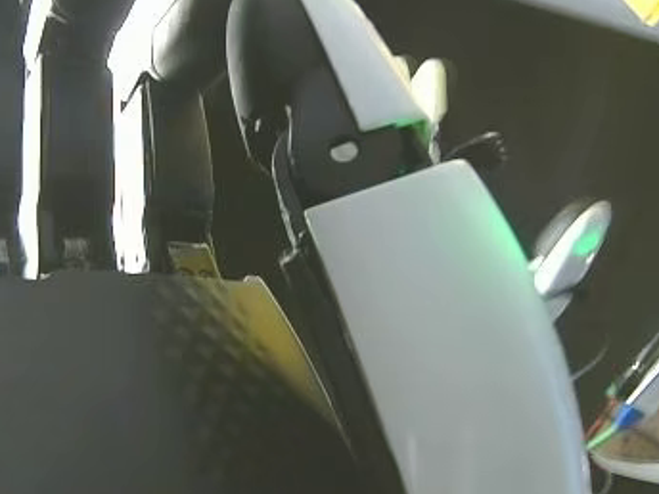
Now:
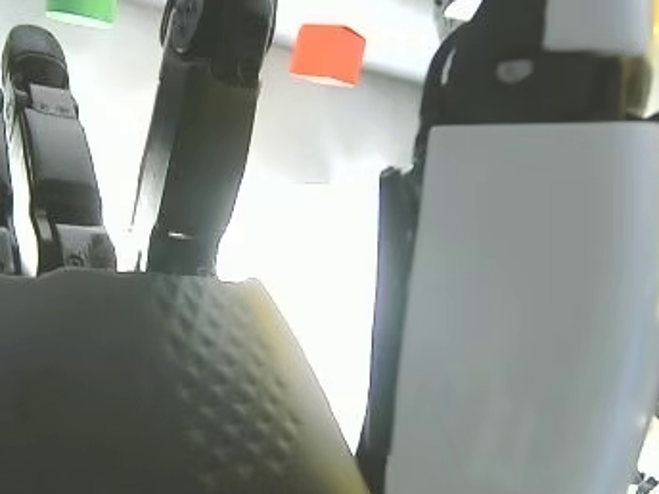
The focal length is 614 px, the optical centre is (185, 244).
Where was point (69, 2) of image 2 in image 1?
out of view
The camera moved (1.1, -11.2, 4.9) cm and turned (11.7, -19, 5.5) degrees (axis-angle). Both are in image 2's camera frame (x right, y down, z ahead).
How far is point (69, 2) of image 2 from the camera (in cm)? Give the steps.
In image 1: out of view, so can't triangulate
Estimated depth ≈ 23.8 cm
